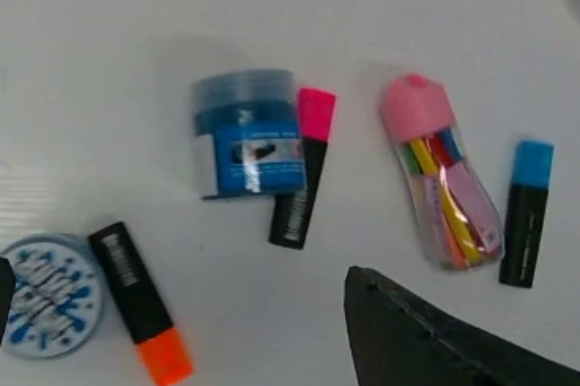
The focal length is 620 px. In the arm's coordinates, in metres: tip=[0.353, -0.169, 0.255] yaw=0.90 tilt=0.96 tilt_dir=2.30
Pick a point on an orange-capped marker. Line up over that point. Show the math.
Orange-capped marker: at (158, 342)
Going straight down, the gripper lands at: (100, 257)
Gap right in the image ≈ 0.035 m
Gap up in the image ≈ -0.051 m
Image right, in the arm's axes = (cos(yaw), sin(yaw)) = (cos(0.90), sin(0.90)) = (0.622, 0.783)
Image up, in the arm's axes = (-sin(yaw), cos(yaw)) = (-0.783, 0.622)
Move = gap right × image right + gap up × image up = 0.035 × (0.622, 0.783) + (-0.051) × (-0.783, 0.622) = (0.062, -0.004) m
New position = tip + move = (0.353, -0.169) + (0.062, -0.004) = (0.415, -0.173) m
Length of the move = √(0.062² + (-0.004)²) = 0.062 m
Already lined up (within 0.02 m)? 0.062 ≥ 0.02, so no
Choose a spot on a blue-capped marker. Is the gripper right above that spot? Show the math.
Blue-capped marker: at (533, 158)
Going straight down, the gripper lands at: (100, 257)
Gap right in the image ≈ 0.302 m
Gap up in the image ≈ 0.071 m
Image right, in the arm's axes = (cos(yaw), sin(yaw)) = (cos(0.90), sin(0.90)) = (0.622, 0.783)
Image up, in the arm's axes = (-sin(yaw), cos(yaw)) = (-0.783, 0.622)
Move = gap right × image right + gap up × image up = 0.302 × (0.622, 0.783) + 0.071 × (-0.783, 0.622) = (0.132, 0.281) m
New position = tip + move = (0.353, -0.169) + (0.132, 0.281) = (0.485, 0.112) m
Length of the move = √(0.132² + 0.281²) = 0.310 m
Lined up (within 0.02 m)? 0.310 ≥ 0.02, so no
